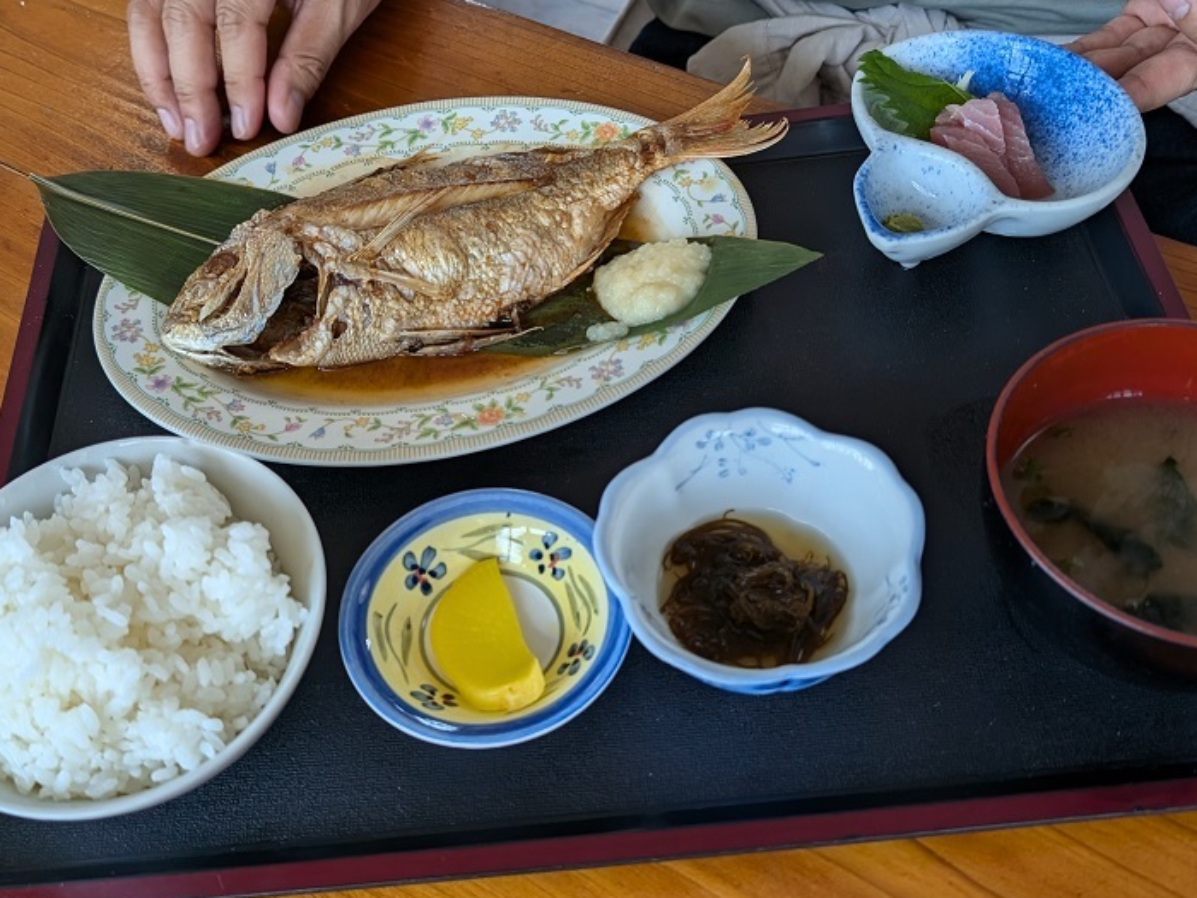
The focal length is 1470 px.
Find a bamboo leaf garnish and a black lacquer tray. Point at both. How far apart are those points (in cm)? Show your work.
Bamboo leaf garnish: pixel (207, 212), depth ≈ 52.9 cm
Black lacquer tray: pixel (669, 727), depth ≈ 39.7 cm
Offset across the image ≈ 22.7 cm
Depth offset = 52.9 - 39.7 = 13.2 cm
Total distance = sqrt(offset across the image^2 + depth offset^2) = sqrt(22.7^2 + 13.2^2) = 26.3 cm
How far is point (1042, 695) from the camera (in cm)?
39.8
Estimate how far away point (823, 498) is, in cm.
41.5
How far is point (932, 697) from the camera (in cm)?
40.0
